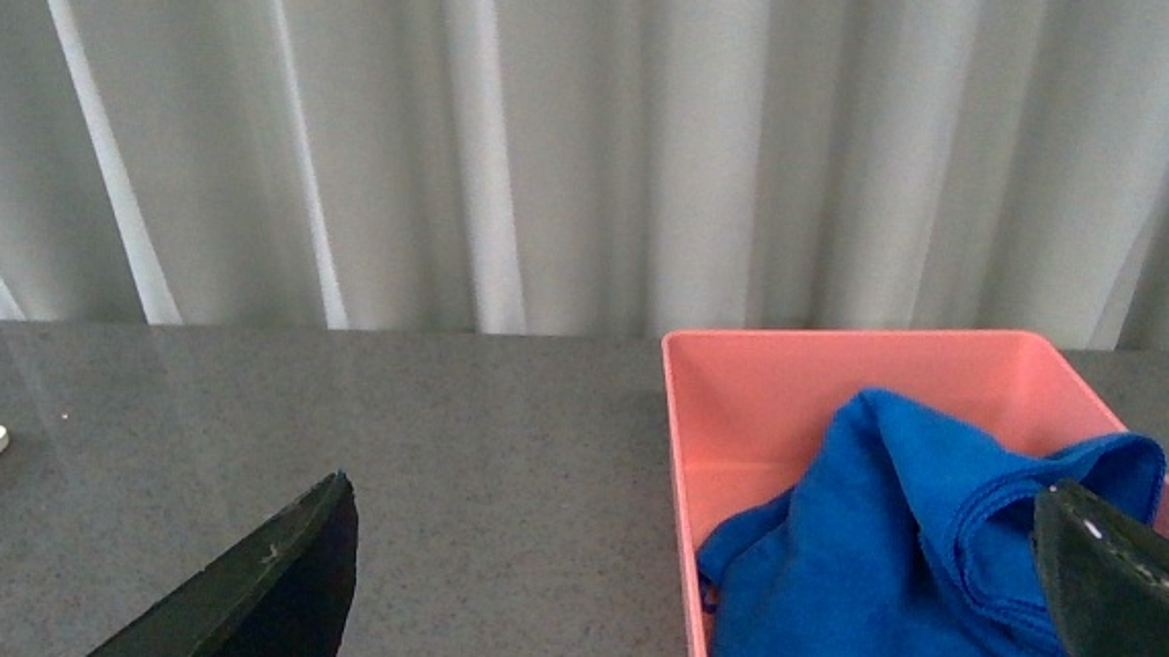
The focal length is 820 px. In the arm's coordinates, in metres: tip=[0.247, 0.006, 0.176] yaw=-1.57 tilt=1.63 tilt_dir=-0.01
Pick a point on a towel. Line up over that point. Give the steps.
Towel: pixel (901, 594)
Where the gripper would land: below the image
Gap right in the image ~ 0.132 m
Gap up in the image ~ 0.224 m
Image right, in the arm's axes = (cos(yaw), sin(yaw)) = (cos(-1.57), sin(-1.57)) = (0.001, -1.000)
Image up, in the arm's axes = (-sin(yaw), cos(yaw)) = (1.000, 0.001)
Move = gap right * image right + gap up * image up = 0.132 * (0.001, -1.000) + 0.224 * (1.000, 0.001) = (0.224, -0.132) m
New position = tip + move = (0.247, 0.006) + (0.224, -0.132) = (0.471, -0.126) m
Length of the move = sqrt(0.224**2 + (-0.132)**2) = 0.260 m
Lined up before moving (within 0.02 m)? 0.260 >= 0.02, so no
